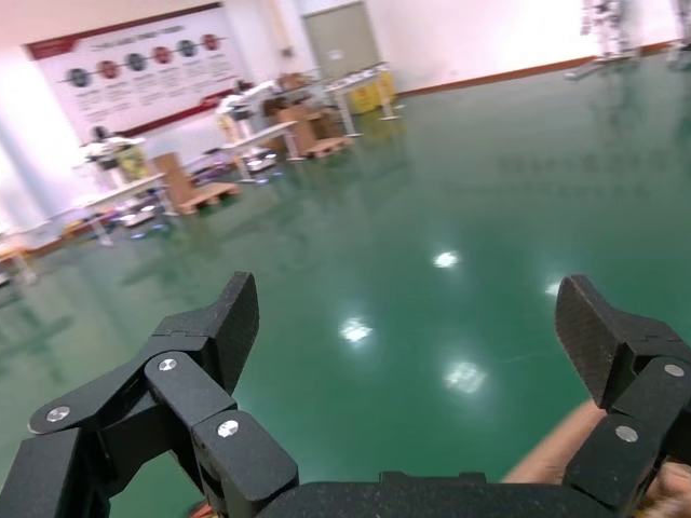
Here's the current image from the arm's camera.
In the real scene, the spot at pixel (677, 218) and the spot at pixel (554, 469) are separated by 9.5 ft, point to point.
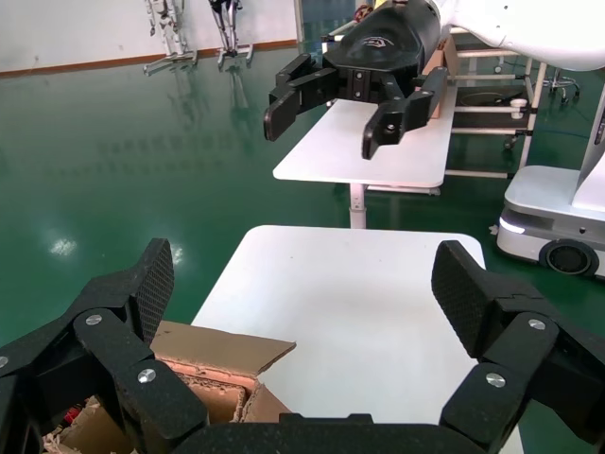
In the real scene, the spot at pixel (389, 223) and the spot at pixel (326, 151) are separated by 2.8 ft, point to point.
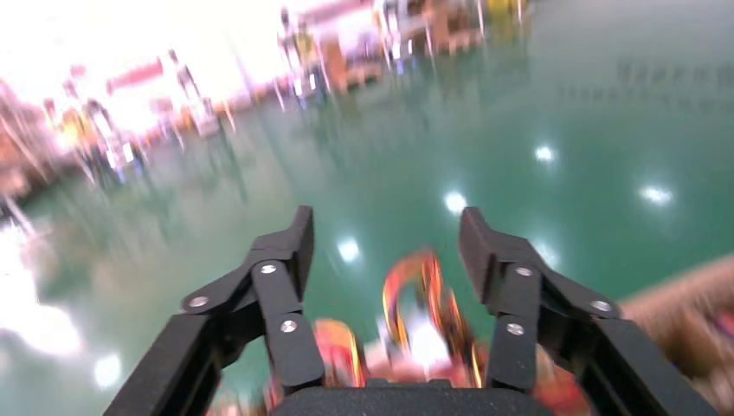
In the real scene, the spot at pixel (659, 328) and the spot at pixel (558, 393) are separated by 0.7 ft, point to point.
